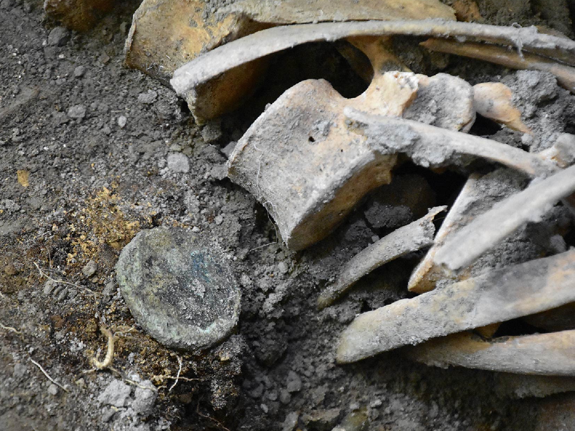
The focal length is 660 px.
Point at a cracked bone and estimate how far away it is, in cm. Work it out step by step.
Location: (326, 151)
Endpoints: (253, 195), (457, 78)
Span in pixels = √((457 - 253)² + (195 - 78)²) = 235 px
Physical span ≈ 6.1 cm
Distance from the camera = focal length · physical span / span in pixels = 660 · 6.1 / 235 = 17.1 cm
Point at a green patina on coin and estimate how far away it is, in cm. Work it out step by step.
Location: (178, 287)
Endpoints: (132, 239), (225, 336)
Span in pixels = √((225 - 132)² + (336 - 239)²) = 134 px
Physical span ≈ 3.6 cm
Distance from the camera = focal length · physical span / span in pixels = 660 · 3.6 / 134 = 17.7 cm
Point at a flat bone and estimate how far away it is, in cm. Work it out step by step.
Location: (438, 143)
Endpoints: (349, 125), (555, 167)
Span in pixels = √((555 - 349)² + (167 - 125)²) = 210 px
Physical span ≈ 5.1 cm
Distance from the camera = focal length · physical span / span in pixels = 660 · 5.1 / 210 = 16.0 cm
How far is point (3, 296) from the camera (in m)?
0.175
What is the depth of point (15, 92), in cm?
19.5
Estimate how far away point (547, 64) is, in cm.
16.7
